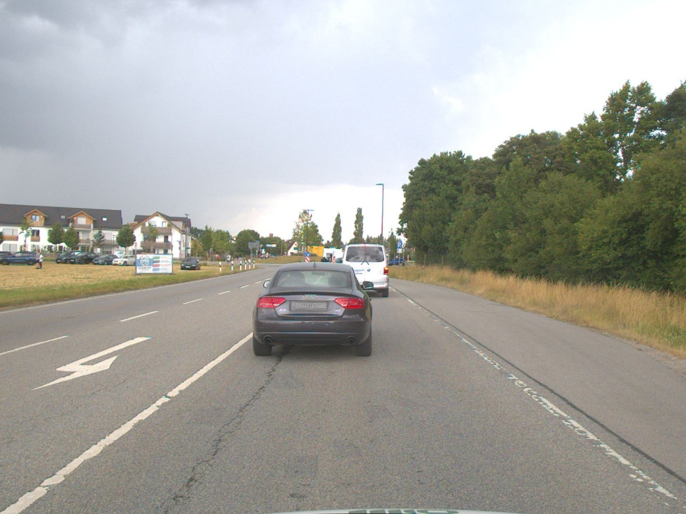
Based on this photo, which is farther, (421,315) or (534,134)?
(534,134)

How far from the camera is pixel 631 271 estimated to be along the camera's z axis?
29.4 m

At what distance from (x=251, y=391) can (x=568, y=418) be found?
350cm

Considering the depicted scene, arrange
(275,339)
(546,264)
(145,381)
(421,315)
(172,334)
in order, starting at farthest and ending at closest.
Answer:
(546,264)
(421,315)
(172,334)
(275,339)
(145,381)

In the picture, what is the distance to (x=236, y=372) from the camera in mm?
9268

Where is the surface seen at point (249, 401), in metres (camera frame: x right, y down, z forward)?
(-0.99, 1.48, 7.44)

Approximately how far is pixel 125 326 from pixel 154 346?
388 centimetres

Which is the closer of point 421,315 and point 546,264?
point 421,315

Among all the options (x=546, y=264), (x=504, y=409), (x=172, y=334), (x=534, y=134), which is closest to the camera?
(x=504, y=409)

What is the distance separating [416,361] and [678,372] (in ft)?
12.6

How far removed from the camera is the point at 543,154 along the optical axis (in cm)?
6219

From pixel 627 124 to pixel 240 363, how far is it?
41.8 meters

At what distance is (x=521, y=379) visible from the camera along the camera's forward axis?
8.76 meters

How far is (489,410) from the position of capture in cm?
690

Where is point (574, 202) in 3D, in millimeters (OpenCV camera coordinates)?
(11409, -2557, 33689)

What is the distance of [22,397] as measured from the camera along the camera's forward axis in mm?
7626

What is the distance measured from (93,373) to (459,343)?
6.24 meters

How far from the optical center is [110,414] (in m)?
6.74

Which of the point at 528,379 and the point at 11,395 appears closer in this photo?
the point at 11,395

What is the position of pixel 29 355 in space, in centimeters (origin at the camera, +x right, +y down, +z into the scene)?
(-484, 145, 1089)

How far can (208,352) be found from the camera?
438 inches

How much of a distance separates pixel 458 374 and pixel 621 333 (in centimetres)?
851

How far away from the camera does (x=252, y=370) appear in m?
9.38
